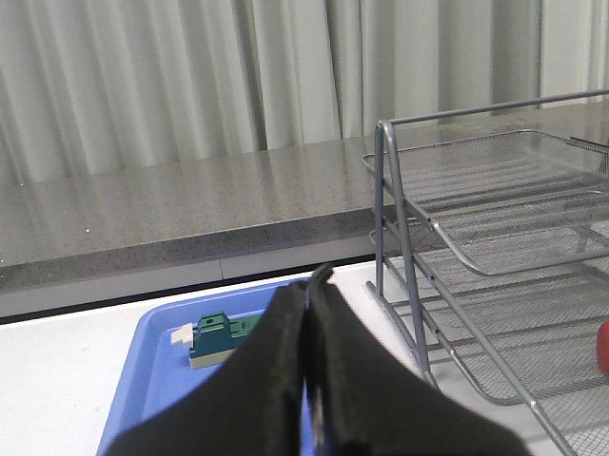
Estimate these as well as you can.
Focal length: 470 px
<question>The tray at pixel column 156, row 333 or the rack at pixel column 410, row 257, farther from camera?</question>
<answer>the tray</answer>
<question>Not the pixel distance, the real one: how far is the rack at pixel column 410, row 257 from the tray at pixel column 156, row 333?</question>
<answer>14.1 in</answer>
<question>Need depth of the spot at column 484, row 156 from the camera.</question>
<answer>27.5 in</answer>
<question>Find which of the spot at column 11, row 183 and the spot at column 360, row 370 lies farther from the camera.</question>
<answer>the spot at column 11, row 183</answer>
<question>Which object lies further away from the lens, the spot at column 394, row 147 or the spot at column 335, row 37?</question>
<answer>the spot at column 335, row 37</answer>
